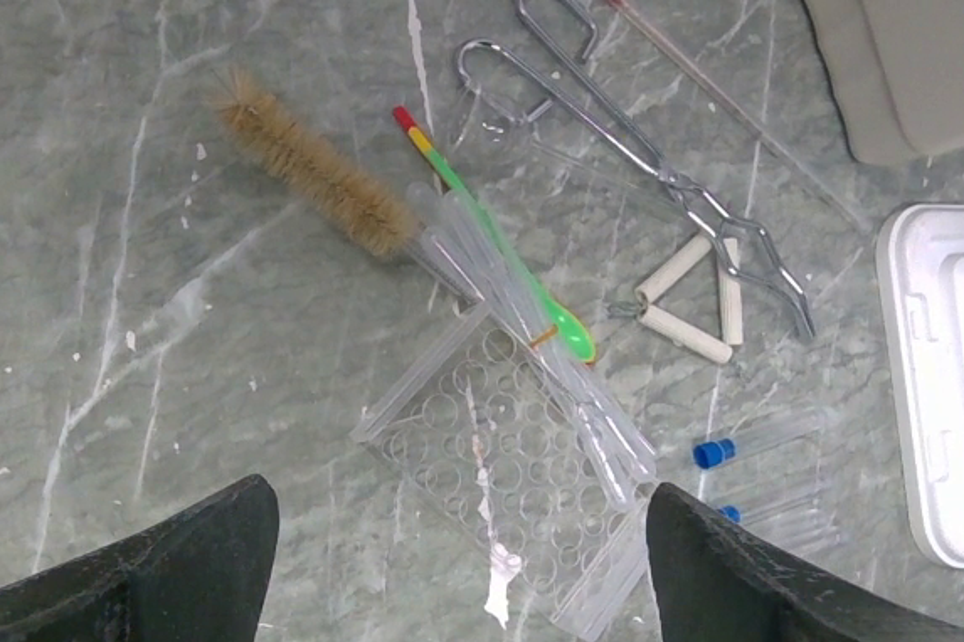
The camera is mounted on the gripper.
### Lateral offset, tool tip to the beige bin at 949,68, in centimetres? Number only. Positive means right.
22.4

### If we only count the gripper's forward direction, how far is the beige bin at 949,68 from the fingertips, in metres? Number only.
0.266

